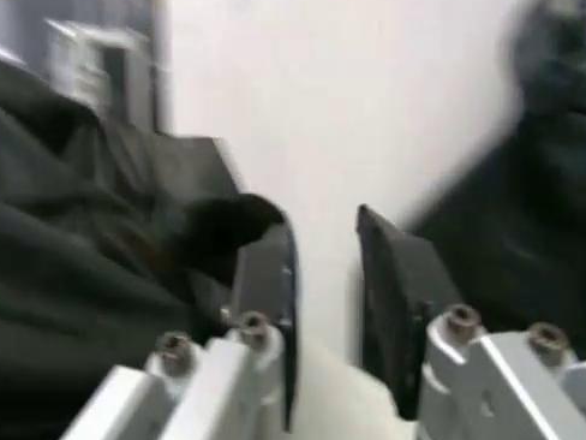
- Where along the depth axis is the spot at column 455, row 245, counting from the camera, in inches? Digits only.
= 12.6
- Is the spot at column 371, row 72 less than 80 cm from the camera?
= yes
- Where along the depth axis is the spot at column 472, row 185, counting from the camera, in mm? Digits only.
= 313
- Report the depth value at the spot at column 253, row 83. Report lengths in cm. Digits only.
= 59.2
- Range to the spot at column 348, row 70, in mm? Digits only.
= 441
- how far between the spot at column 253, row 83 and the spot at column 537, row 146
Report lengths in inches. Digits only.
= 16.2
